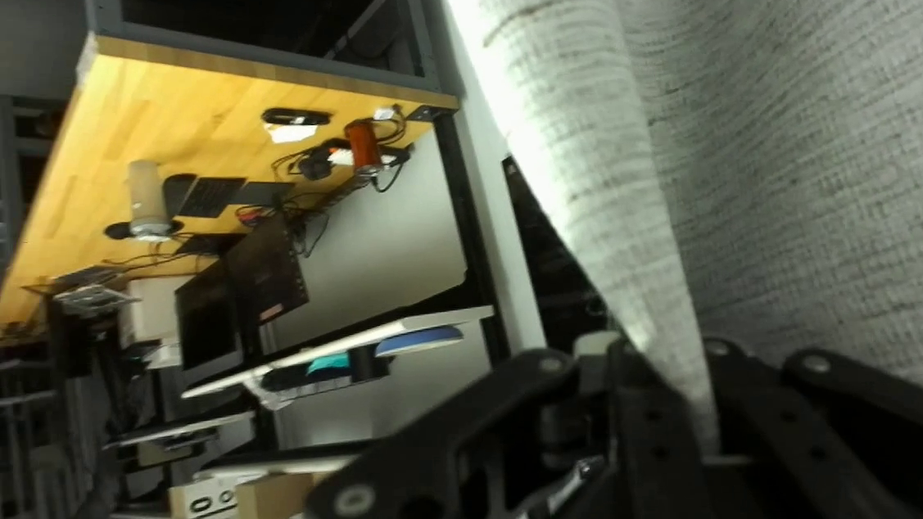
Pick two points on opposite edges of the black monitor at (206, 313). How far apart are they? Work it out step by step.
Physical span ~ 41.3 cm
Edges: (201, 272), (212, 359)
Span in the image = sqrt((212 - 201)**2 + (359 - 272)**2) = 88 px
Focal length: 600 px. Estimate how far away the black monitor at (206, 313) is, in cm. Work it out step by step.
Distance = focal length * physical span / span in the image = 600 * 41.3 / 88 = 281.6 cm
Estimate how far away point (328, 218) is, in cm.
256.5
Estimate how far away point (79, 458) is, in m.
3.581
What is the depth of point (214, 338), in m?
2.689
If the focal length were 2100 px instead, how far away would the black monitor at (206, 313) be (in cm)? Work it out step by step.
Distance = focal length * physical span / span in the image = 2100 * 41.3 / 88 = 985.6 cm
